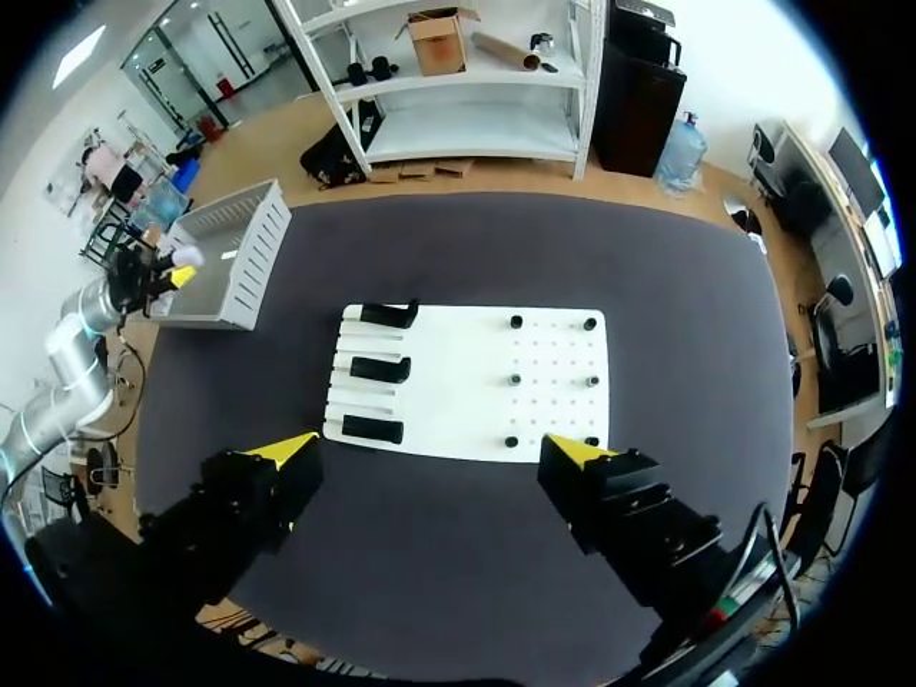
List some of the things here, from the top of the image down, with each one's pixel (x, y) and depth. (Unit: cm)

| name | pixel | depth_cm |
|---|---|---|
| white metal shelf | [452, 129] | 132.9 |
| black backpack | [331, 161] | 140.3 |
| cardboard box | [421, 169] | 140.7 |
| black handle | [378, 314] | 31.5 |
| black handle | [361, 367] | 29.5 |
| white pegboard | [484, 384] | 29.4 |
| black handle | [378, 430] | 27.3 |

